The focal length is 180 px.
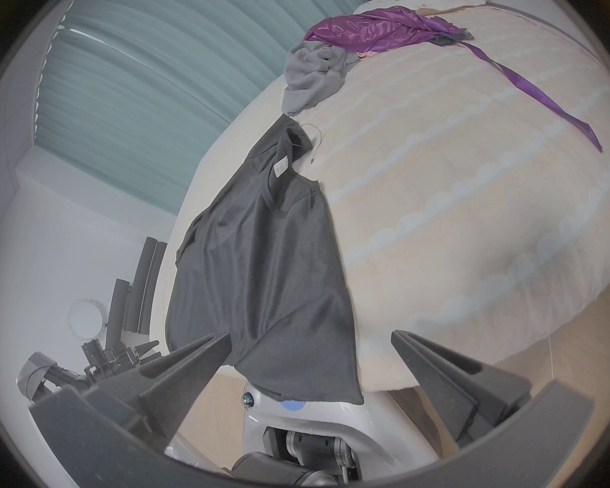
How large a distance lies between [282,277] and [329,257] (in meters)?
0.06

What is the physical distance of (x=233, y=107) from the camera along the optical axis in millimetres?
1253

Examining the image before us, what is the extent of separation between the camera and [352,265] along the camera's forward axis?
15.8cm

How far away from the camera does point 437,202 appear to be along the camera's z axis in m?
0.12

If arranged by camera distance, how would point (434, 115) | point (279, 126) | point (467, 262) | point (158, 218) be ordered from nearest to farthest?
point (467, 262)
point (434, 115)
point (279, 126)
point (158, 218)

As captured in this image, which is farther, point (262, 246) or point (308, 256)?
point (262, 246)

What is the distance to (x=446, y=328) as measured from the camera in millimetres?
96

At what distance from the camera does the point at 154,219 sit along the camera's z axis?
202.4 cm

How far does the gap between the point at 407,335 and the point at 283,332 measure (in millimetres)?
120

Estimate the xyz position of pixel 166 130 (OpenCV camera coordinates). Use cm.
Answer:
(-136.8, -112.8, 127.1)

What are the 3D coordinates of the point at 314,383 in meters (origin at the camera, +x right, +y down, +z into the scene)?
(0.009, 0.129, 0.135)

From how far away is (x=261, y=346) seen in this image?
17.3 cm

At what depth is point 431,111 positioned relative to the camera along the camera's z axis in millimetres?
149

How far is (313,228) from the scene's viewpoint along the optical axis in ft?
0.62

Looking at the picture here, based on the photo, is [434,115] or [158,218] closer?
[434,115]

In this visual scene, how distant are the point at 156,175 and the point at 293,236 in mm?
2473

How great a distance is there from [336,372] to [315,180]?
219mm

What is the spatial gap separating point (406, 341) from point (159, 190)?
2.79 meters

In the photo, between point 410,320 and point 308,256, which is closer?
point 410,320

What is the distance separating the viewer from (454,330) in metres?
0.09

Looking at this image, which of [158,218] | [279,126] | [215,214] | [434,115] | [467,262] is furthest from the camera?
[158,218]

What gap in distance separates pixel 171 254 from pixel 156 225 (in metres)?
2.02

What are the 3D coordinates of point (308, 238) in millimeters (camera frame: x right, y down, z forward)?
(4, -6, 191)
